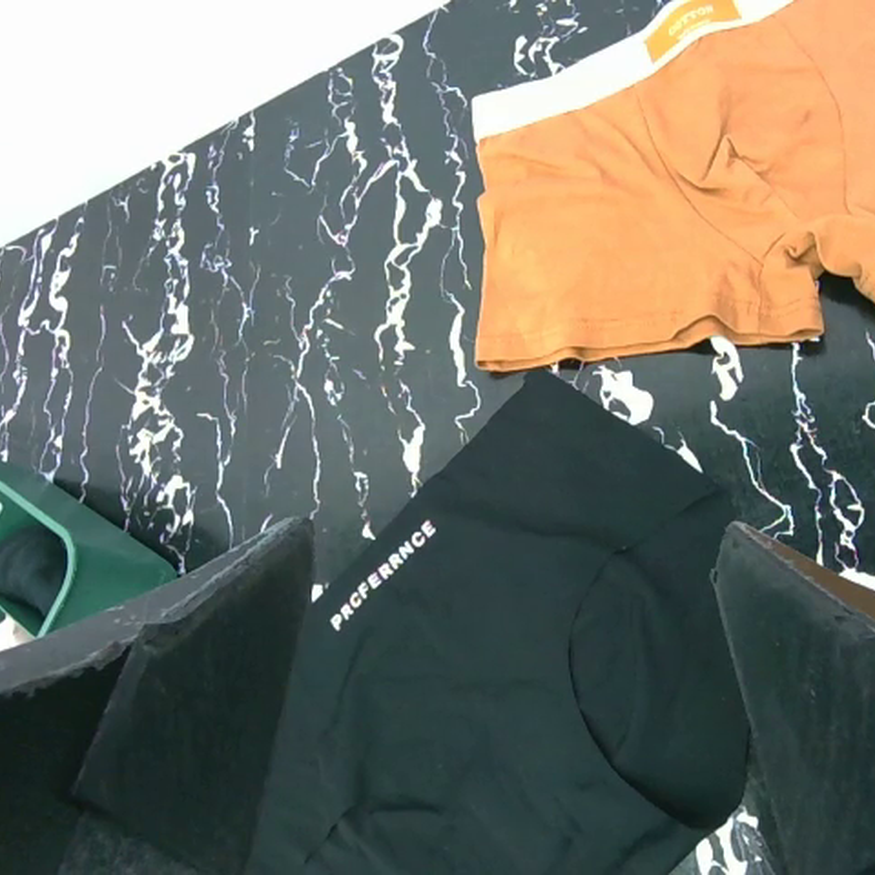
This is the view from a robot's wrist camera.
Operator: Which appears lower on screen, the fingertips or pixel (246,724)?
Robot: Pixel (246,724)
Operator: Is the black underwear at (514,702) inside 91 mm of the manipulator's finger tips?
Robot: No
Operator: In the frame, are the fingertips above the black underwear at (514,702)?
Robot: Yes
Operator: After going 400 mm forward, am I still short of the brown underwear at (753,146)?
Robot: No
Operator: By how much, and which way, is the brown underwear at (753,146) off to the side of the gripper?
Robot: Right: 127 mm
